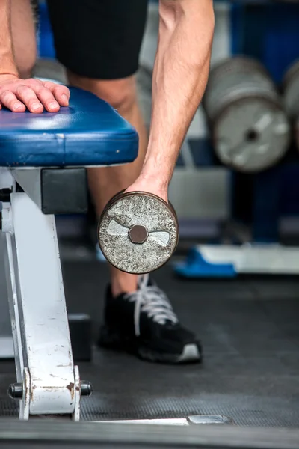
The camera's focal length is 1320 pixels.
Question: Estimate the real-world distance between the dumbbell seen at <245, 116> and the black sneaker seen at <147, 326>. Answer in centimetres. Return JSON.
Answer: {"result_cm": 111}

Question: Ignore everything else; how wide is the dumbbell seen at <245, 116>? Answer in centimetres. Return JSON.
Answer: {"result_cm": 22}

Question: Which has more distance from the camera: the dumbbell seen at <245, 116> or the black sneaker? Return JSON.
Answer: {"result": "dumbbell"}

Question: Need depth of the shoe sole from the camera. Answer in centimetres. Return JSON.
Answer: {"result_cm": 297}

